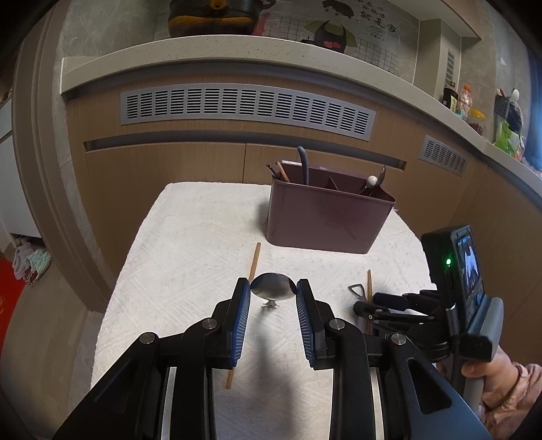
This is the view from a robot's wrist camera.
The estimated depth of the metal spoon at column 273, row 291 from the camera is 0.133 meters.
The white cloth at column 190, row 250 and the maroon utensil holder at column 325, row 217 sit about 0.197 meters from each other.
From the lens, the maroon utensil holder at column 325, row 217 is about 0.283 meters away.
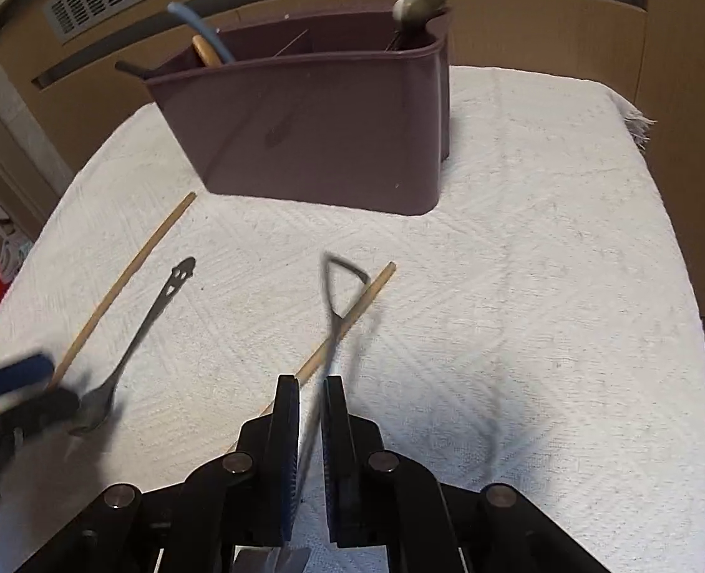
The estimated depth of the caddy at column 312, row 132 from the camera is 0.197 meters.
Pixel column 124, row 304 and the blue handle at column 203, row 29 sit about 0.191 meters from each other.
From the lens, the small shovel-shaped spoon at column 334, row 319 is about 0.196 meters away.
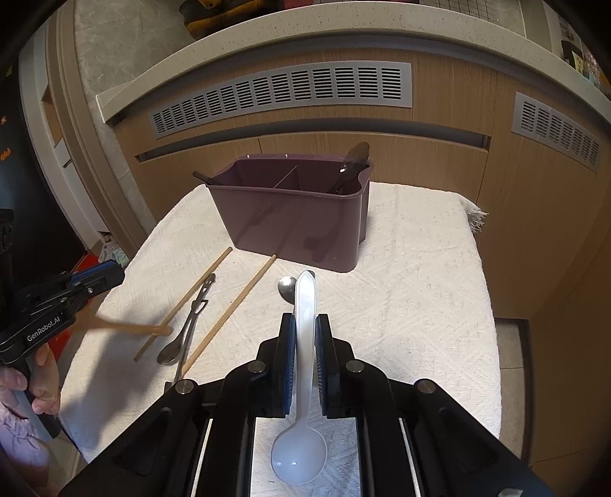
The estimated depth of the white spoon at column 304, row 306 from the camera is 0.126 meters.
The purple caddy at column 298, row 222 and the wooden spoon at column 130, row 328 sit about 0.257 meters from each other.
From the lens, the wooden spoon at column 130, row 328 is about 0.238 meters away.
